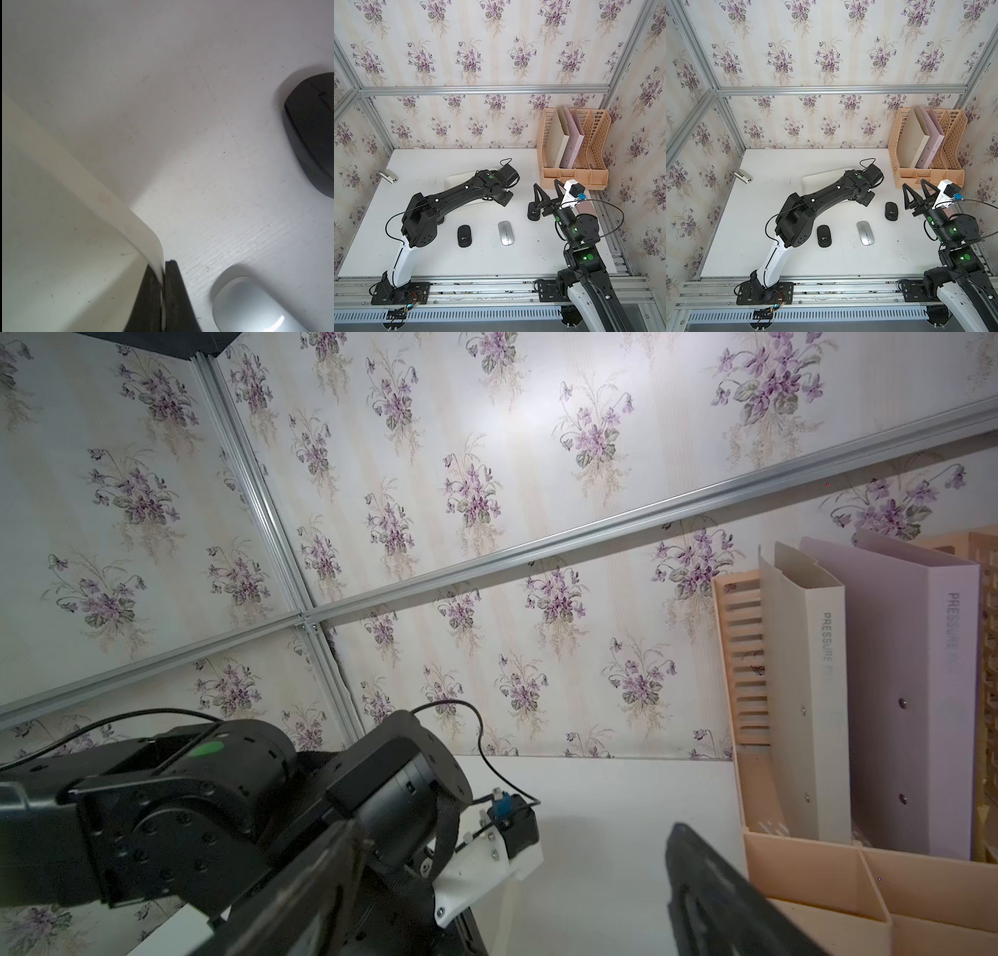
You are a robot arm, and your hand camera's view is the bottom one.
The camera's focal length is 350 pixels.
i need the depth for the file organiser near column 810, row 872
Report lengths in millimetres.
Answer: 317 millimetres
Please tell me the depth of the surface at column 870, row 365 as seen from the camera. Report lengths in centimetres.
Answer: 40 centimetres
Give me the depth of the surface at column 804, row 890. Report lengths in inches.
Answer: 13 inches
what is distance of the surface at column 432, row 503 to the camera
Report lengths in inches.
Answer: 27 inches
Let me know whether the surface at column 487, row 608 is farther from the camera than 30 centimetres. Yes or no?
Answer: yes
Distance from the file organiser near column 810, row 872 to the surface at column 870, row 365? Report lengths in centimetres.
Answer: 52 centimetres
